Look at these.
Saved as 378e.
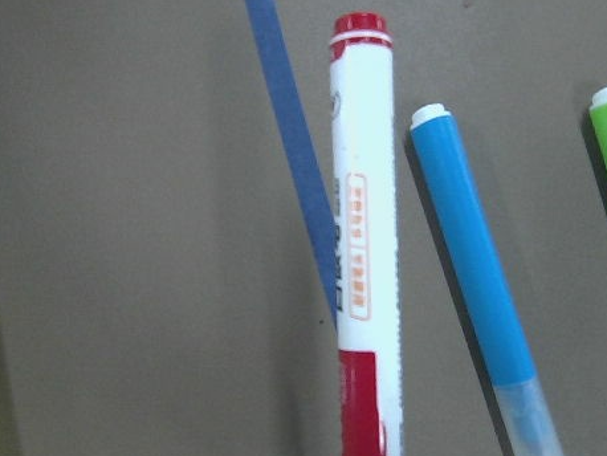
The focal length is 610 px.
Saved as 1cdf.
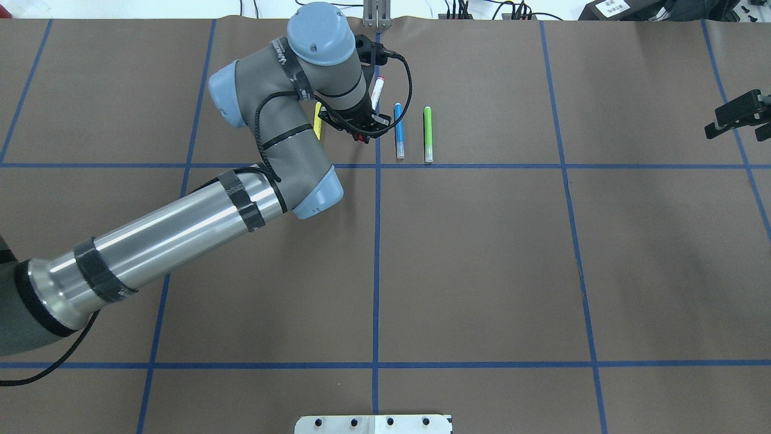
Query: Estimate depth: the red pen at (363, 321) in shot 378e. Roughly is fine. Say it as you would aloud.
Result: One hundred thirty-one millimetres.
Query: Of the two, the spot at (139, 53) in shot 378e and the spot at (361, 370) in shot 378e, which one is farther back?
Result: The spot at (139, 53) in shot 378e.
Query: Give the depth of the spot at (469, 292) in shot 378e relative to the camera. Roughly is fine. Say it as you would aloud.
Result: Two hundred four millimetres.
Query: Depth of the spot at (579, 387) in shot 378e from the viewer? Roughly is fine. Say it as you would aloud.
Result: Two hundred ten millimetres.
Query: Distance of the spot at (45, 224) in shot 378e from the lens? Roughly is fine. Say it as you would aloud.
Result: Two hundred thirteen millimetres.
